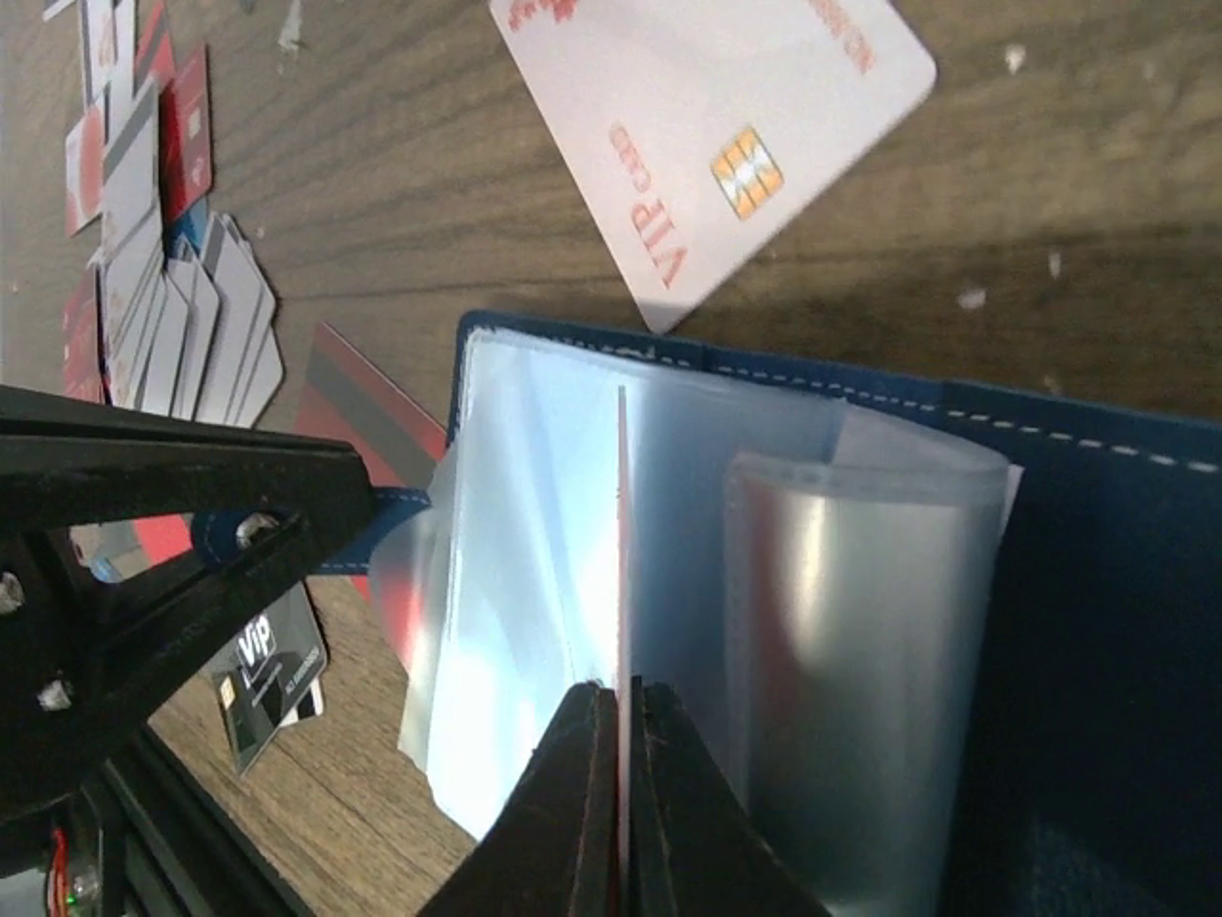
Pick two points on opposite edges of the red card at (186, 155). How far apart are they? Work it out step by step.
Physical size ~ 5.3 cm
Edges: (182, 70), (189, 208)
Size in pixels = sqrt((189 - 182)**2 + (208 - 70)**2) = 138 px
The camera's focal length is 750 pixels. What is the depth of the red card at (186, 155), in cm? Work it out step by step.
Depth = focal length * physical size / size in pixels = 750 * 5.3 / 138 = 28.8 cm
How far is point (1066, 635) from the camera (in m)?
0.08
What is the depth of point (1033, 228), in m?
0.08
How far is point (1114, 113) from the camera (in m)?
0.08
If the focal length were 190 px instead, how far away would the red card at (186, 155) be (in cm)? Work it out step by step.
Depth = focal length * physical size / size in pixels = 190 * 5.3 / 138 = 7.3 cm
